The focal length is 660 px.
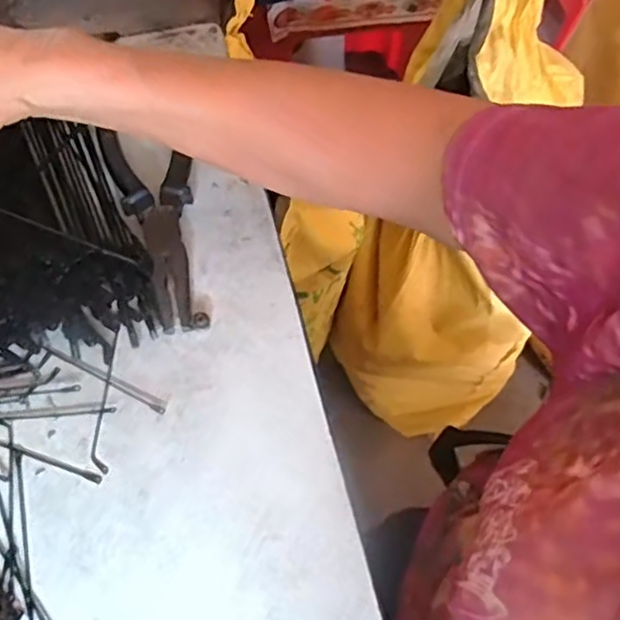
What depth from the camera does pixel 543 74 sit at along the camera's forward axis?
780mm

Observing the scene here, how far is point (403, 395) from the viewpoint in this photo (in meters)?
1.047

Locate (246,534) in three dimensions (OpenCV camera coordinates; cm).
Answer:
(-3.1, 10.6, 33.0)

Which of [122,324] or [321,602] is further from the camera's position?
[122,324]

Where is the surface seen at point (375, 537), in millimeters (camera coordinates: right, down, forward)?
(46, 161, 501)

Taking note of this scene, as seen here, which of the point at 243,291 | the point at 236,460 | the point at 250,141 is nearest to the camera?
the point at 250,141

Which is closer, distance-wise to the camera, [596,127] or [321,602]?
[596,127]

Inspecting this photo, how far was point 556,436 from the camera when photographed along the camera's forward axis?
279 millimetres

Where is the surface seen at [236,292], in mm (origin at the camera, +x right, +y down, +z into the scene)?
(-43, -12, 381)

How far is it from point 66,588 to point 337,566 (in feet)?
0.410

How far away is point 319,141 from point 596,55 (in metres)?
0.657

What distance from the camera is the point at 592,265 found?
10.29 inches

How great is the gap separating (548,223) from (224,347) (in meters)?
0.183

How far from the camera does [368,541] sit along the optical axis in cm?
49.4

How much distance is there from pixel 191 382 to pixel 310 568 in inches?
4.30

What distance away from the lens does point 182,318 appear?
0.371 metres

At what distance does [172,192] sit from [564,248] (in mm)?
222

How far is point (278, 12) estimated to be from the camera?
0.878m

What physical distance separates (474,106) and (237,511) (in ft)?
0.747

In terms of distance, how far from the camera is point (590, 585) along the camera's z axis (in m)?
0.221

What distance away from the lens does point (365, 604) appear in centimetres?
32.0

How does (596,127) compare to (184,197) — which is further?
(184,197)

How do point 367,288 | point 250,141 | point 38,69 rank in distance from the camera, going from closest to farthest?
point 38,69, point 250,141, point 367,288
